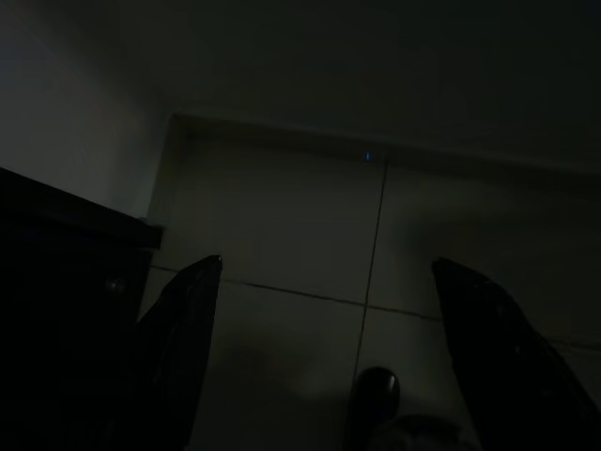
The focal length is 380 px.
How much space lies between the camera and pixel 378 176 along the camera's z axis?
2.398ft

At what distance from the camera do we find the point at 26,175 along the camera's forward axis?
1.406 feet

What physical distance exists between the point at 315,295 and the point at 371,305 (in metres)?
0.102

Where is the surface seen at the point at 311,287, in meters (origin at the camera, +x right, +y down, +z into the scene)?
(0.020, 0.111, 0.687)

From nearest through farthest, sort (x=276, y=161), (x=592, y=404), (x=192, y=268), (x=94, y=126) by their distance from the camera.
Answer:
1. (x=592, y=404)
2. (x=192, y=268)
3. (x=94, y=126)
4. (x=276, y=161)

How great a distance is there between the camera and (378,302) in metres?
0.670

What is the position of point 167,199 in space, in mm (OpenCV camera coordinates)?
(-265, -55, 748)

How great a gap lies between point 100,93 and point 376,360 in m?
0.607

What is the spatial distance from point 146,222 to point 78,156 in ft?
0.704

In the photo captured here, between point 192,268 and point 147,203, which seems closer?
point 192,268

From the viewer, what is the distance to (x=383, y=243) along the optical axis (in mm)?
693

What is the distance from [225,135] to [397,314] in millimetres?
494

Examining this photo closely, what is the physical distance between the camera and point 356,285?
2.236 ft

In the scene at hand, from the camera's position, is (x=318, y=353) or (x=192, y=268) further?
(x=318, y=353)

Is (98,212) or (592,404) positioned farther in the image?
(98,212)

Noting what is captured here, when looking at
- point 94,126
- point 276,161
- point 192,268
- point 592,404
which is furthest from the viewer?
point 276,161

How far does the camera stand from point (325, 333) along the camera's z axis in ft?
2.191

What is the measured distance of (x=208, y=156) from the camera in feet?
2.545

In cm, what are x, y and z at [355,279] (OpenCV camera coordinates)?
(10.0, 9.5, 68.4)

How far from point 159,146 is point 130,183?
11.2 centimetres

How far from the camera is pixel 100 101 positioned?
53.3 cm

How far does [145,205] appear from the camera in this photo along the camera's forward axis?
2.319 feet

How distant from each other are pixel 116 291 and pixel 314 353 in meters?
0.352
